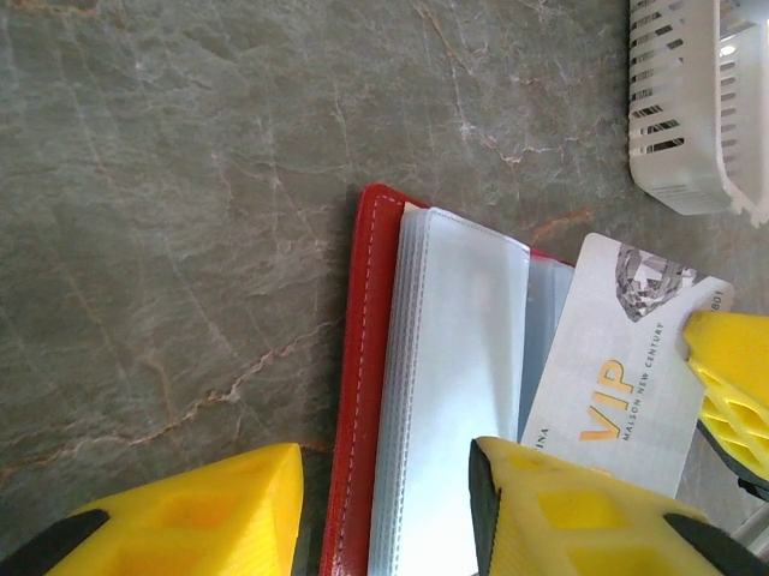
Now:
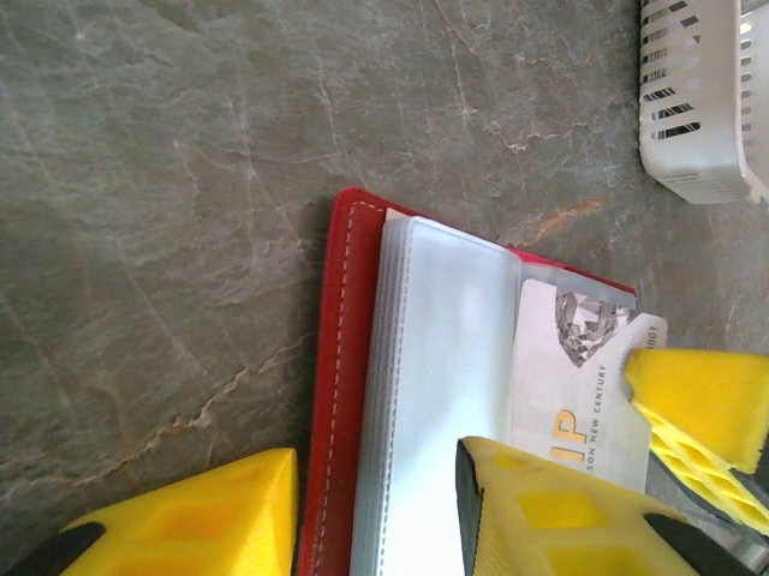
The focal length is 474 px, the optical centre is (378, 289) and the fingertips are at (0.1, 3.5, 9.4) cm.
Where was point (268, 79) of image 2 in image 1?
[291, 100]
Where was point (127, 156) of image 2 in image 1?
[174, 166]
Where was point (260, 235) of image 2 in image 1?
[283, 236]
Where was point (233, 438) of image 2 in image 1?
[259, 413]
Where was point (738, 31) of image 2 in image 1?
[717, 54]
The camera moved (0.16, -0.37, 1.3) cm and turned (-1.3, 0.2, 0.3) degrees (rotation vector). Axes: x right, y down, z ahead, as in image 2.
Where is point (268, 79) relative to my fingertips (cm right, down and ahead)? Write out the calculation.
Match in image 1: (291, 100)
Lens distortion: small
Without the rotation = (291, 100) rotated by (1.3, -0.2, -0.3) degrees = (287, 88)
Disparity in x = 287 - 268 = 19 px
Pixels from centre = 287 - 378 = -91 px
Depth = (focal length · move right - pixels from centre · move ahead) / disparity = (474 · 0.16 - (-91) · 1.3) / 19 = (75.84 - (-118.3)) / 19 = 194.14 / 19 = 10.2 cm
Right of the camera = (x - centre x) · depth / focal length = (268 - 378) · 10.2 / 474 = -2.4 cm
Down from the camera = (y - centre y) · depth / focal length = (79 - 289) · 10.2 / 474 = -4.5 cm
From the fingertips = (right, down, depth) - fingertips = (-2.4, -4.5, 10.2) - (0.1, 3.5, 9.4) = (-2.5, -8.0, 0.8) cm
Between the fingers? no
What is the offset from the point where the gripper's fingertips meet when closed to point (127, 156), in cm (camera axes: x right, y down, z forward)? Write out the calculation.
Match in image 1: (174, 166)
Lens distortion: small
Without the rotation = (174, 166) rotated by (1.3, -0.2, -0.3) degrees = (170, 155)
Disparity in x = 170 - 127 = 43 px
Pixels from centre = 170 - 378 = -208 px
Depth = (focal length · move right - pixels from centre · move ahead) / disparity = (474 · 0.16 - (-208) · 1.3) / 43 = (75.84 - (-270.4)) / 43 = 346.24 / 43 = 8.1 cm
Right of the camera = (x - centre x) · depth / focal length = (127 - 378) · 8.1 / 474 = -4.3 cm
Down from the camera = (y - centre y) · depth / focal length = (156 - 289) · 8.1 / 474 = -2.3 cm
From the fingertips = (right, down, depth) - fingertips = (-4.3, -2.3, 8.1) - (0.1, 3.5, 9.4) = (-4.4, -5.8, -1.3) cm
Between the fingers? no
